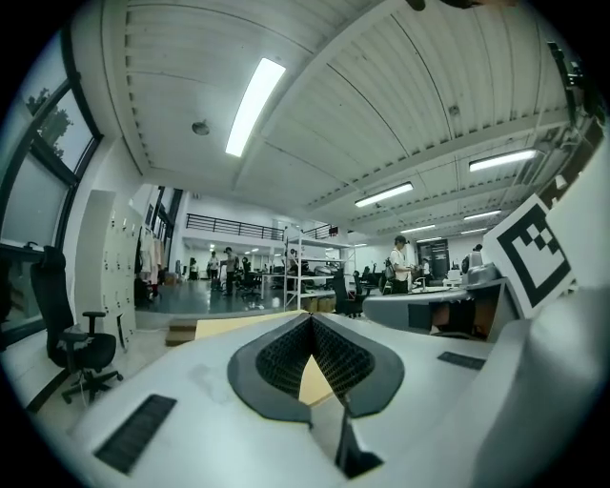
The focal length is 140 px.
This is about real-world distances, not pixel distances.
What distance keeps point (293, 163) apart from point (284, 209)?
134.7 cm

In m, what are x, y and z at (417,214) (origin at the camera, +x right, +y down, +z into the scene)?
(3.438, -0.884, 3.841)

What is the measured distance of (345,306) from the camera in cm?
255.1

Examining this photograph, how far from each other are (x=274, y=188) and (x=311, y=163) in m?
1.06

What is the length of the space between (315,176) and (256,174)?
3.581 feet

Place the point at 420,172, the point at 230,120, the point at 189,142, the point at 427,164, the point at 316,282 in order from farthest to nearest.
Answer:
the point at 316,282
the point at 420,172
the point at 427,164
the point at 189,142
the point at 230,120

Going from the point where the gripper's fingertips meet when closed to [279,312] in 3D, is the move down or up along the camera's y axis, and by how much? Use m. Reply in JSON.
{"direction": "down", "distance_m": 1.464}

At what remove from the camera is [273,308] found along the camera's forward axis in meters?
3.05

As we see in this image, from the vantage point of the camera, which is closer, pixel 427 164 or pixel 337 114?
pixel 337 114

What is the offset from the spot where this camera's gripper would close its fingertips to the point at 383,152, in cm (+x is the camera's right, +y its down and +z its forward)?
(112.5, -140.8, 170.4)

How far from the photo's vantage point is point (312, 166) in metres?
2.24

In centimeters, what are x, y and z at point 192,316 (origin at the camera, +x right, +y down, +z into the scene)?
(-212.2, 135.6, 205.2)

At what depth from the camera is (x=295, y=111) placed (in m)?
1.28

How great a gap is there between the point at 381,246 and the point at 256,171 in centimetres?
475.4

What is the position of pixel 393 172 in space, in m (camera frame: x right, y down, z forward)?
(1.398, -1.155, 2.036)

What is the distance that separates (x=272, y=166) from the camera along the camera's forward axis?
87.58 inches

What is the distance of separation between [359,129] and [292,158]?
1077 millimetres

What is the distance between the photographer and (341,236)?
14.534 feet

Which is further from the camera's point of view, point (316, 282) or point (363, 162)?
point (316, 282)

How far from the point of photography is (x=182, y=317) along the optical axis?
1954 mm

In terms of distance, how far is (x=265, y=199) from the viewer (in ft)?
10.14

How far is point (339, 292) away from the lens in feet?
8.93

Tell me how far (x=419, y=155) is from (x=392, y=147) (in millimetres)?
483

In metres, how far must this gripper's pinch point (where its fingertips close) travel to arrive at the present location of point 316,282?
5.54

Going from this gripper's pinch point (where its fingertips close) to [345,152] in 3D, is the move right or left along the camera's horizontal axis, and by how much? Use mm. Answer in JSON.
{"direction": "right", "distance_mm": 549}

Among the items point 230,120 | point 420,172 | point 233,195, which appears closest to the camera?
point 230,120

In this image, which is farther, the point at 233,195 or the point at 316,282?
the point at 316,282
